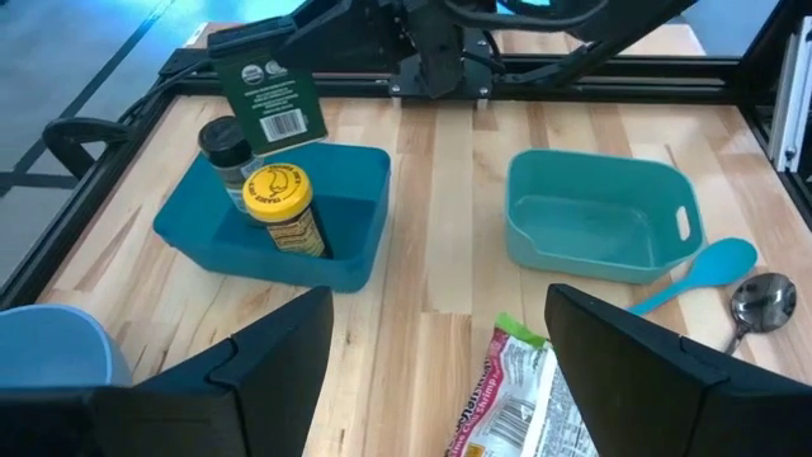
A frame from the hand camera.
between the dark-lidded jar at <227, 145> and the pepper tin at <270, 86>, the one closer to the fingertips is the pepper tin.
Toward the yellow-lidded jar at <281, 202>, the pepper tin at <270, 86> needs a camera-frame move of 0.002 m right, 0.076 m down and 0.018 m forward.
